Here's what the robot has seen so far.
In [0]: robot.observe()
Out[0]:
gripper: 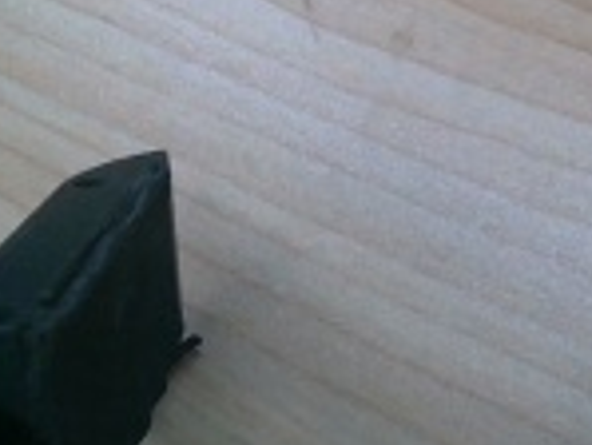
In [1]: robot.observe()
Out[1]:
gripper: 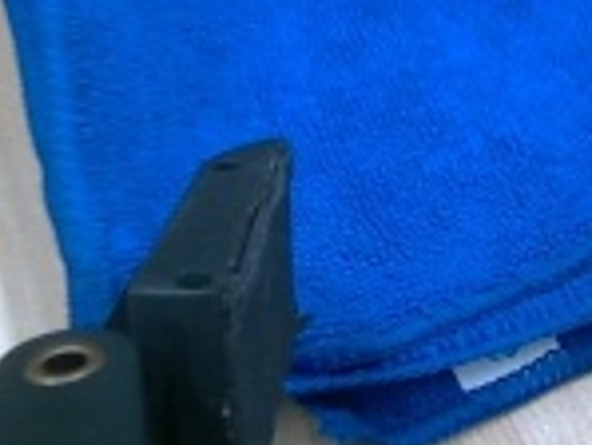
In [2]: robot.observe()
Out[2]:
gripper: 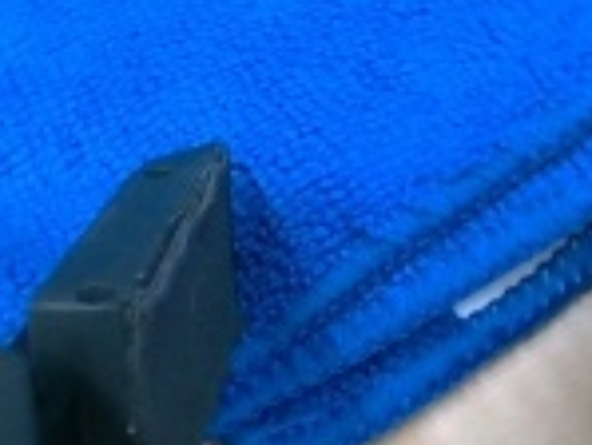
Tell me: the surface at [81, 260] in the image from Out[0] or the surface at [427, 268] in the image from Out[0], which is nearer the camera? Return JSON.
{"answer": "surface at [81, 260] in the image from Out[0]"}
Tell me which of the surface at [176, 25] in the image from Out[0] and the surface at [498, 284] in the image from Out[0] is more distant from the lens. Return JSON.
{"answer": "surface at [176, 25] in the image from Out[0]"}
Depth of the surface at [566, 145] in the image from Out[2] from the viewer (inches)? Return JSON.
{"answer_in": 4.3}
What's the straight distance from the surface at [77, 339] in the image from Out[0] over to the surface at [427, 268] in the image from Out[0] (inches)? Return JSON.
{"answer_in": 2.1}
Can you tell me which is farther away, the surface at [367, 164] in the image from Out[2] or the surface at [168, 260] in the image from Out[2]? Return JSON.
{"answer": "surface at [367, 164] in the image from Out[2]"}
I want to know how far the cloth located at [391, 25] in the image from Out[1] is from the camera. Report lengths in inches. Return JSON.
{"answer_in": 7.7}
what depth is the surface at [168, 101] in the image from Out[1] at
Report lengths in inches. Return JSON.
{"answer_in": 7.3}
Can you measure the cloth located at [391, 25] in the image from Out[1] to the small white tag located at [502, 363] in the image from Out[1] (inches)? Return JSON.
{"answer_in": 3.2}
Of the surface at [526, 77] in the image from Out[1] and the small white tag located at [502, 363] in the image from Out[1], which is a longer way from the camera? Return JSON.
{"answer": "surface at [526, 77] in the image from Out[1]"}
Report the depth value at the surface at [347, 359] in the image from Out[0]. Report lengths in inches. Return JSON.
{"answer_in": 4.1}
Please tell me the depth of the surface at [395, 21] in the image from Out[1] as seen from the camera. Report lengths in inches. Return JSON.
{"answer_in": 7.7}
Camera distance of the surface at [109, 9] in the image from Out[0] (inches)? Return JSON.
{"answer_in": 5.1}
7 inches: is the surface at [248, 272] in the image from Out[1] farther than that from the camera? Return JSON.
{"answer": false}
